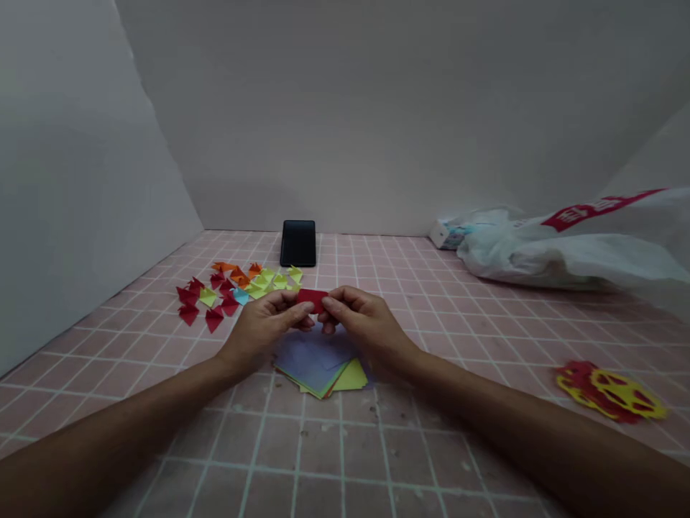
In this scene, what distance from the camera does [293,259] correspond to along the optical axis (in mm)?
470

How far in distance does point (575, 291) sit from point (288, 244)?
558 millimetres

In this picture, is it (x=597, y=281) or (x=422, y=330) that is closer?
(x=422, y=330)

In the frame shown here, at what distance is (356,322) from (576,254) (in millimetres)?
388

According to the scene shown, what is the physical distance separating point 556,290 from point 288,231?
1.792 feet

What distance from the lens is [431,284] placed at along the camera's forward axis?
0.468 metres

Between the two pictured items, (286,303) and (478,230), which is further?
(478,230)

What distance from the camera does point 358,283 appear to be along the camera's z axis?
450 mm

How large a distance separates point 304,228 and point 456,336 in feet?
1.288

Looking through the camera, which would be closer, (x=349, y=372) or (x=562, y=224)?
(x=349, y=372)

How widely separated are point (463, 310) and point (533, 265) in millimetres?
164

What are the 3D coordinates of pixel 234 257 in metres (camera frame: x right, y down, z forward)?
(-0.259, -0.004, 0.483)

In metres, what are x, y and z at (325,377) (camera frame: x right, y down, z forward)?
(-0.025, 0.187, 0.260)

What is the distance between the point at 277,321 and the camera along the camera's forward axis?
23.3 cm

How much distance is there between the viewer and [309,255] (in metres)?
0.484

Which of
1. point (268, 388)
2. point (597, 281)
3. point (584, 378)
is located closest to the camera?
point (268, 388)

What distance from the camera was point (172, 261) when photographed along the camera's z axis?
0.440 metres

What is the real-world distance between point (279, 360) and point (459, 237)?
0.507 metres

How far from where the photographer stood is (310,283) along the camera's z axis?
421 mm

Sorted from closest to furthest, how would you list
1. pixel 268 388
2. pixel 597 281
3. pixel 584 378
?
pixel 268 388 < pixel 584 378 < pixel 597 281

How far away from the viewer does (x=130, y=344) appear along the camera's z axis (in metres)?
0.259

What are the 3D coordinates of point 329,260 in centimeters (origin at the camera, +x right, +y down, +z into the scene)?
(-3.9, 0.6, 50.2)

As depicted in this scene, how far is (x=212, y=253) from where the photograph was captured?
0.493 m
